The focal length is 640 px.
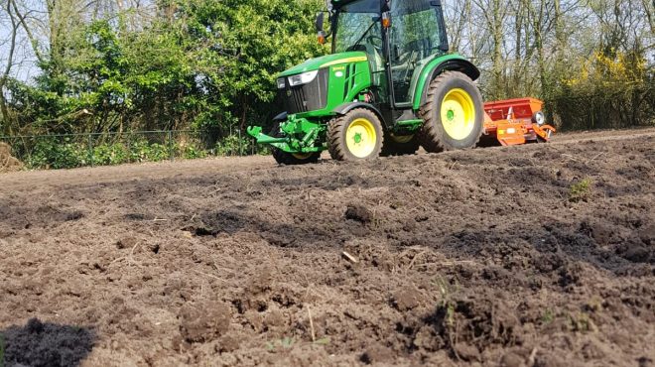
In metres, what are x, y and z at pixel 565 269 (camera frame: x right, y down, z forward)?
(1.20, 0.43, 3.22)

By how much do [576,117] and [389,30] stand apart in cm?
1461

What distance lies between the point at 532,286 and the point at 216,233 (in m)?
2.40

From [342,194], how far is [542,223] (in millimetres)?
1754

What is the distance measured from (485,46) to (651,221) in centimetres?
2298

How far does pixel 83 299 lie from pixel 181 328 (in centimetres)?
86

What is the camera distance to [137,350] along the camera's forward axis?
130 inches

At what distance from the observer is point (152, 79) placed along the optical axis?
18.3 metres

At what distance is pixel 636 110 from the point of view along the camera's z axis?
20.2 m

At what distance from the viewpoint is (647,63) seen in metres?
19.9

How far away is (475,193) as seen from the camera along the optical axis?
5414 mm

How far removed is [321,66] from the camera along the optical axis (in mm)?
9203

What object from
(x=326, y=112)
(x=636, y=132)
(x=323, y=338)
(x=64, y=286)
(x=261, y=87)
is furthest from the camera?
(x=261, y=87)

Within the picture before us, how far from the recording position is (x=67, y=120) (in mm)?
17625

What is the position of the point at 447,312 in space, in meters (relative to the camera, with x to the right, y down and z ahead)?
(0.54, 0.58, 2.88)

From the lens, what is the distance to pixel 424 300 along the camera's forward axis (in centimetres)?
333

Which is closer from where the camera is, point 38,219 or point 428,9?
point 38,219

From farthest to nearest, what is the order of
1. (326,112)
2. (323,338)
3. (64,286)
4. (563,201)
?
1. (326,112)
2. (563,201)
3. (64,286)
4. (323,338)

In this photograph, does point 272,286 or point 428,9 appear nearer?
point 272,286

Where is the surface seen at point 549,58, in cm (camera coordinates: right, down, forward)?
(805, -455, 2312)

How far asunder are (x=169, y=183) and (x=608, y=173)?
4614mm

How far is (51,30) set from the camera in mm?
17922

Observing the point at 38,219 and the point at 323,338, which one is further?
the point at 38,219
